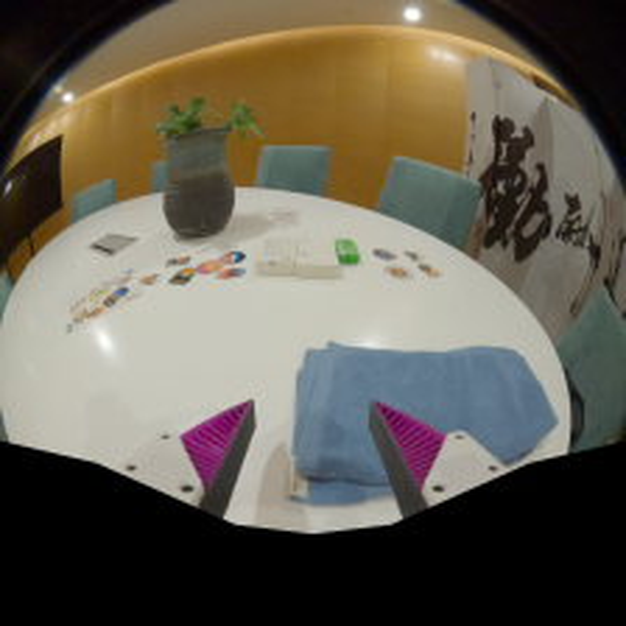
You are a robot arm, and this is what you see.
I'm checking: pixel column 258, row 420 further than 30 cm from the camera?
No.

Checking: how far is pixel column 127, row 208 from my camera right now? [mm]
Looks like 1011 mm.

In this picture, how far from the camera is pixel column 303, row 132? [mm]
Roughly 2156 mm.

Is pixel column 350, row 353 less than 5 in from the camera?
No.

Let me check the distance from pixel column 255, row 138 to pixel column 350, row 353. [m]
The distance is about 2.915 m.

